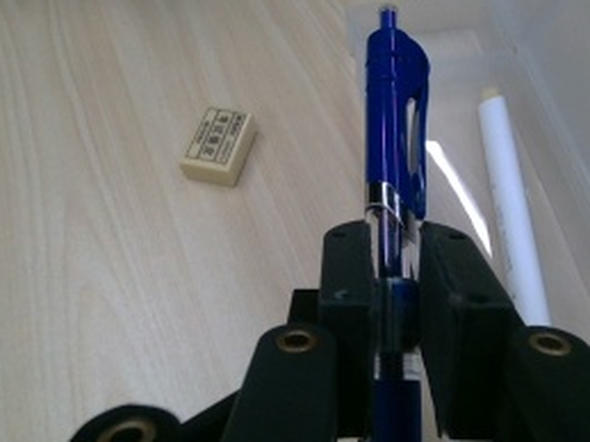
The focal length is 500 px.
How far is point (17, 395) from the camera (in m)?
0.17
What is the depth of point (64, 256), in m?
0.19
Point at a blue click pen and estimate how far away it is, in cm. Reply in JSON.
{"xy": [395, 64], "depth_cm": 9.7}
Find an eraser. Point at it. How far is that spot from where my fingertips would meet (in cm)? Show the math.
Where the fingertips would meet: at (382, 254), depth ≈ 11.2 cm
Eraser: at (210, 162), depth ≈ 20.1 cm
Ahead = object depth − fingertip depth = 20.1 − 11.2 = 8.9 cm
Right of the fingertips ≈ -6.3 cm
Down from the fingertips ≈ -3.2 cm
Total distance = √(ahead² + right² + down²) = √(8.9² + (-6.3)² + (-3.2)²) = 11.4 cm
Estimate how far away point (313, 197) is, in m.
0.21
